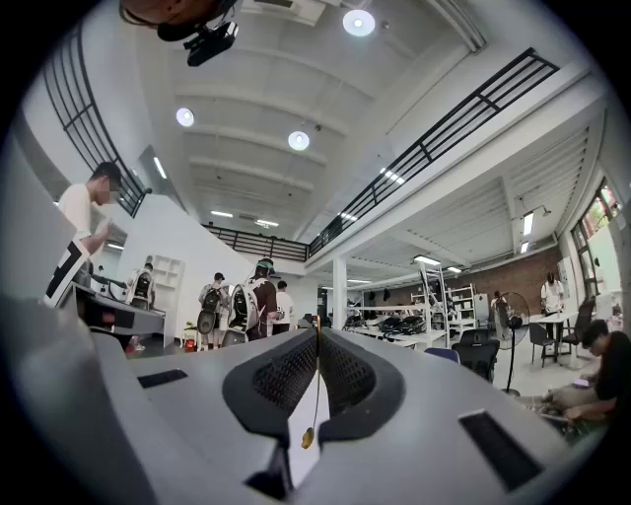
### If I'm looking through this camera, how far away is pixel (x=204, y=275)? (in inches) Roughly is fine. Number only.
160

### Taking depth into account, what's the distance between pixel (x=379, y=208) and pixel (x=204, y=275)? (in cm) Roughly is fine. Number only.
531

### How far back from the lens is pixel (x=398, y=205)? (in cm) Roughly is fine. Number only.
263

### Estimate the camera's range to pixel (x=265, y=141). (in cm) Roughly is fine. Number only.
571

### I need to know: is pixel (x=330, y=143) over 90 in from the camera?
Yes

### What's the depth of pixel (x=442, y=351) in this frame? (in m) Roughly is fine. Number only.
1.05

